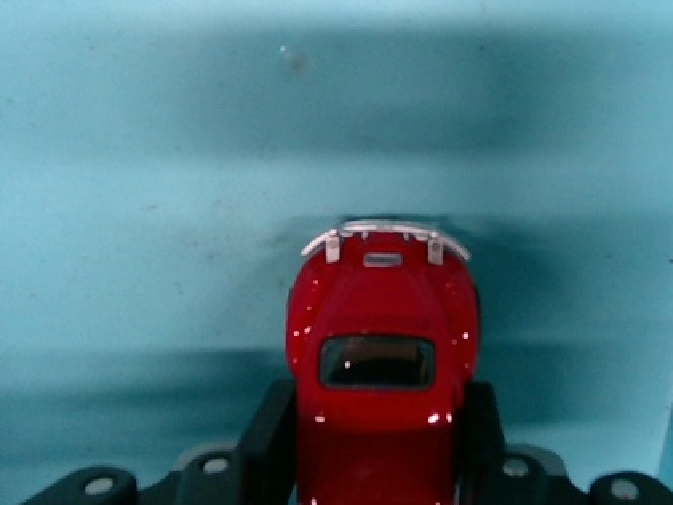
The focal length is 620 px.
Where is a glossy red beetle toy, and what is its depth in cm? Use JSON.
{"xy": [384, 302], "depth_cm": 13.9}
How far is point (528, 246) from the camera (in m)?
0.166
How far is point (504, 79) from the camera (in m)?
0.150
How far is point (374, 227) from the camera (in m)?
0.154
